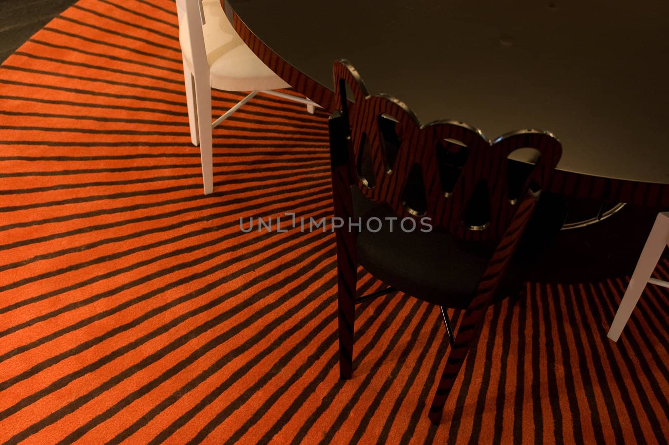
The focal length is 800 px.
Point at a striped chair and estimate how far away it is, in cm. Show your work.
Pixel: (428, 204)
Edges: (348, 62), (439, 421)
Span in the image = √((439 − 348)² + (421 − 62)²) = 370 px
True span ≈ 76.9 cm
Depth = focal length × true span ÷ span in the image = 800 × 76.9 ÷ 370 = 166.3 cm
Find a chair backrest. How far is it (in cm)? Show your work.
Pixel: (437, 162)
Edges: (337, 108), (538, 192)
Span in the image = √((538 − 337)² + (192 − 108)²) = 218 px
True span ≈ 42.2 cm
Depth = focal length × true span ÷ span in the image = 800 × 42.2 ÷ 218 = 154.9 cm
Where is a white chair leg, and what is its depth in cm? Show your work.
Pixel: (205, 132)
Edges: (202, 82), (207, 193)
Span in the image = √((207 − 202)² + (193 − 82)²) = 111 px
True span ≈ 35.6 cm
Depth = focal length × true span ÷ span in the image = 800 × 35.6 ÷ 111 = 256.6 cm
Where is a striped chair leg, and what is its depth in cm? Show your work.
Pixel: (456, 359)
Edges: (432, 423), (479, 305)
Span in the image = √((479 − 432)² + (423 − 305)²) = 127 px
True span ≈ 30.5 cm
Depth = focal length × true span ÷ span in the image = 800 × 30.5 ÷ 127 = 192.1 cm
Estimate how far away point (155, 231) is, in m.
2.660
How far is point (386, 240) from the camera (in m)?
1.893
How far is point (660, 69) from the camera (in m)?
1.822
